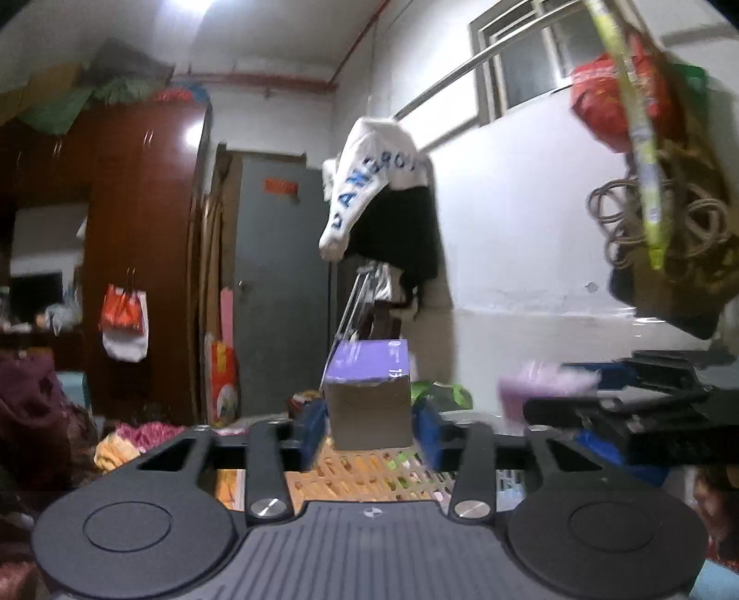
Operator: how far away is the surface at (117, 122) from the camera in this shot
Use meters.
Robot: Approx. 1.600 m.
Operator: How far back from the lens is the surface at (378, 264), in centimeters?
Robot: Approx. 174.8 cm.
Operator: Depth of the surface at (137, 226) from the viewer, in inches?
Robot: Approx. 71.1 in.
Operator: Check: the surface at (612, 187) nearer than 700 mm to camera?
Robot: Yes.
